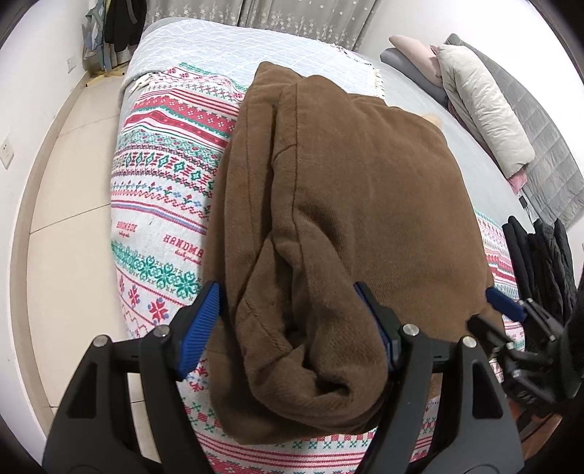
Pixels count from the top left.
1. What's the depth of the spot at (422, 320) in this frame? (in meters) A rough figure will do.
Around 0.12 meters.
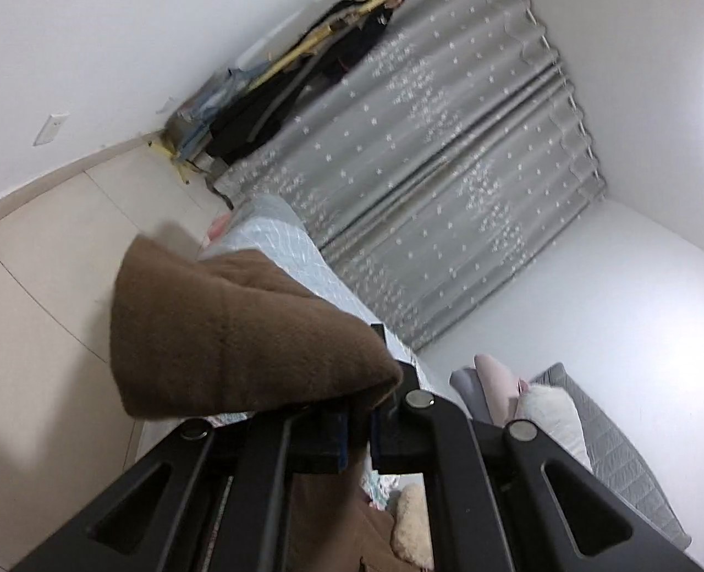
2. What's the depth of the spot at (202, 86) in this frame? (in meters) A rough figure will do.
Around 1.40 meters.
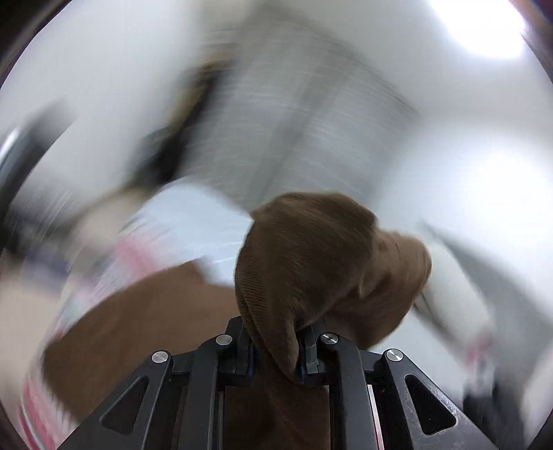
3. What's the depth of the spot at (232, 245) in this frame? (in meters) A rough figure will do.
Around 0.66 meters.
